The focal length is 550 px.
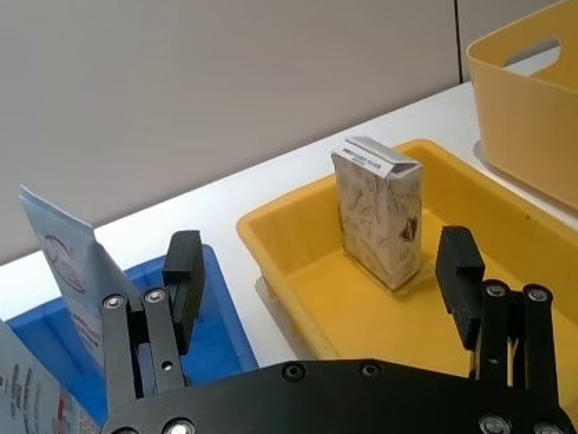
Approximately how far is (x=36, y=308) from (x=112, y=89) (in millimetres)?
227

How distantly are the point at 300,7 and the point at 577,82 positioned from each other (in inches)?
11.92

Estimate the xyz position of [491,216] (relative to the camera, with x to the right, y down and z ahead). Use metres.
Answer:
(0.154, -0.001, 0.410)

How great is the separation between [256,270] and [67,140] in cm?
22.2

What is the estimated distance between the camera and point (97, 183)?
554mm

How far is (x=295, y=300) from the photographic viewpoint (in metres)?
0.361

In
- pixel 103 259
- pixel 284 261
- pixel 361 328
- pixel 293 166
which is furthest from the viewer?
pixel 293 166

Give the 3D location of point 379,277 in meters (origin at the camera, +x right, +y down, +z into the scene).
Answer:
(0.074, 0.048, 0.446)

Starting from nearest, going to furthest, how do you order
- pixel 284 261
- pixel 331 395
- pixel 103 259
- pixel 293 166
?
1. pixel 331 395
2. pixel 103 259
3. pixel 284 261
4. pixel 293 166

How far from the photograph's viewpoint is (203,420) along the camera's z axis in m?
0.112

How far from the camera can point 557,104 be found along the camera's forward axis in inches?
15.79

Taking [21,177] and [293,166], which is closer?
[21,177]

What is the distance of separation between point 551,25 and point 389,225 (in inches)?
11.39

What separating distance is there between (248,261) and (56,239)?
0.723ft

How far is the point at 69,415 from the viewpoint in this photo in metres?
0.262

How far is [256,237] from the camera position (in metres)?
0.422

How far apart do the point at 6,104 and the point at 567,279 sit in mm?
475

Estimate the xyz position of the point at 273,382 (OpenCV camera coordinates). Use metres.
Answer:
(-0.003, 0.035, 0.119)

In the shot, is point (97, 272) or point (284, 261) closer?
point (97, 272)

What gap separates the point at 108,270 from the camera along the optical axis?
0.983ft

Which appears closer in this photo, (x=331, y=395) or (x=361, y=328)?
(x=331, y=395)

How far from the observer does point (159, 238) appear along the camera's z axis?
1.835 feet

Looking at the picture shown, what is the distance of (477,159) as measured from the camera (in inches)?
22.40
